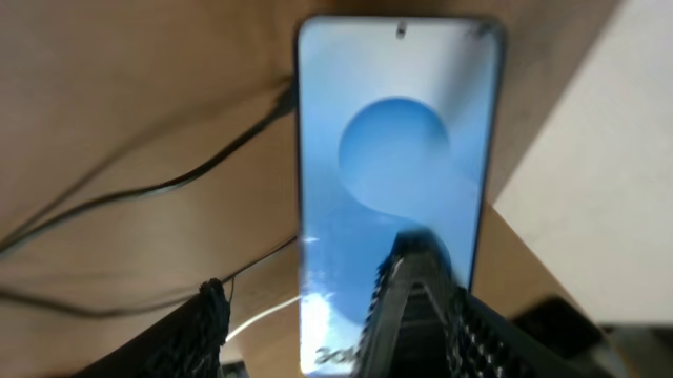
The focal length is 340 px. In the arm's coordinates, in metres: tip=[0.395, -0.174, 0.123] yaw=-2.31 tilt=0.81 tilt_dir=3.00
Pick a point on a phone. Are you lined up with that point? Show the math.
Phone: at (398, 74)
Where the gripper would land if it went straight down: (185, 34)
Error right in the image ≈ 0.056 m
Error up in the image ≈ 0.013 m, after correcting for the viewing angle (in raw pixels, the point is below the landing spot)
Image right, in the arm's axes = (cos(yaw), sin(yaw)) = (cos(-2.31), sin(-2.31)) = (-0.674, -0.739)
Image up, in the arm's axes = (-sin(yaw), cos(yaw)) = (0.739, -0.674)
Move = error right × image right + error up × image up = 0.056 × (-0.674, -0.739) + 0.013 × (0.739, -0.674) = (-0.028, -0.050) m
New position = tip + move = (0.395, -0.174) + (-0.028, -0.050) = (0.367, -0.224) m
Length of the move = √((-0.028)² + (-0.050)²) = 0.057 m
Lined up (within 0.02 m)? 0.057 ≥ 0.02, so no
